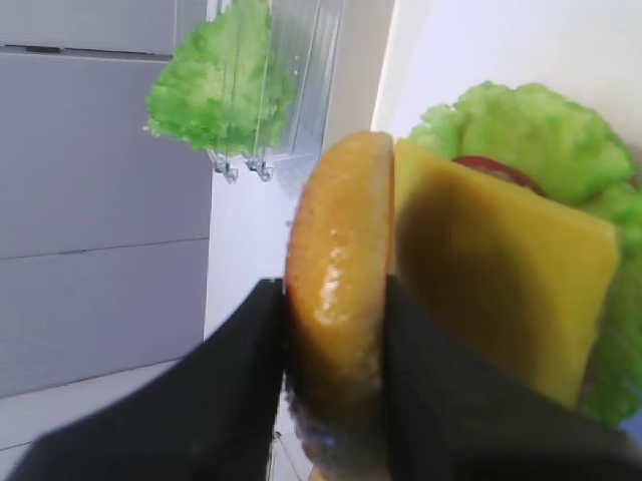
Compare the depth of the surface at (364, 454) and the surface at (287, 144); which is closer to the camera?
Answer:
The surface at (364, 454).
I'd like to know the distance between the surface at (492, 285) and the surface at (471, 399). [cm]
Answer:
7.7 centimeters.
Depth-wise, which is further back, the surface at (468, 122) or the surface at (492, 285)?
Answer:
The surface at (468, 122).
Looking at this photo, what's the depth of the surface at (2, 143)? [cm]
Answer:
75.1 centimeters.
I wonder if the surface at (559, 359) is further away from the camera than the surface at (471, 399).
Answer:
Yes.
Please determine how far apart the surface at (287, 144) and the surface at (468, 122) are. [cm]
Answer:
15.5 centimeters.
